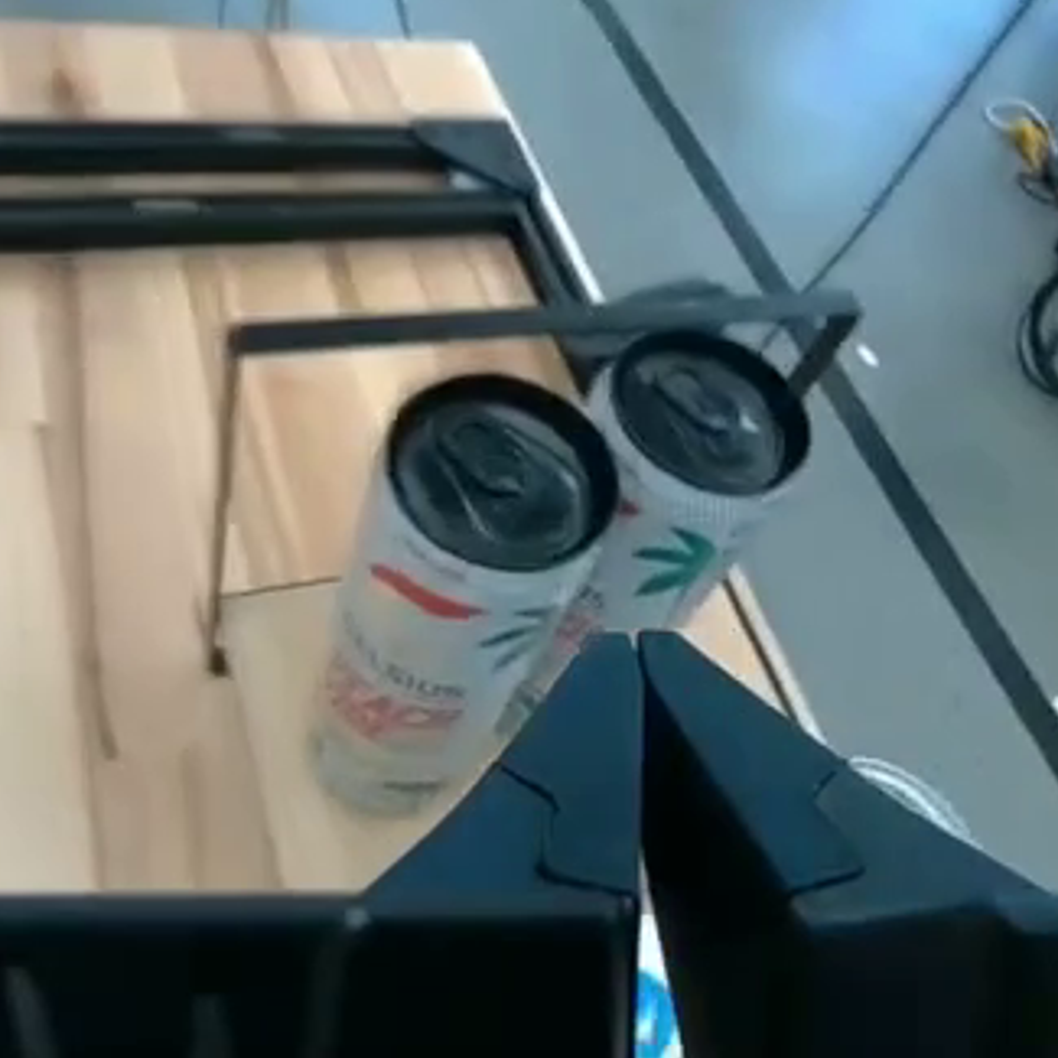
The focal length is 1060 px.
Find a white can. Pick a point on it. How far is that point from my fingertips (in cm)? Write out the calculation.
Where the fingertips would meet: at (645, 671), depth ≈ 10.9 cm
White can: at (493, 496), depth ≈ 23.4 cm
Forward = object depth − fingertip depth = 23.4 − 10.9 = 12.5 cm
Right of the fingertips ≈ -2.1 cm
Down from the fingertips ≈ -1.7 cm
Straight-line distance = √(forward² + right² + down²) = √(12.5² + (-2.1)² + (-1.7)²) = 12.8 cm
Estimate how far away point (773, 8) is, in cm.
271.0
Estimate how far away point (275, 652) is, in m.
0.365
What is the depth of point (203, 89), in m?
0.598
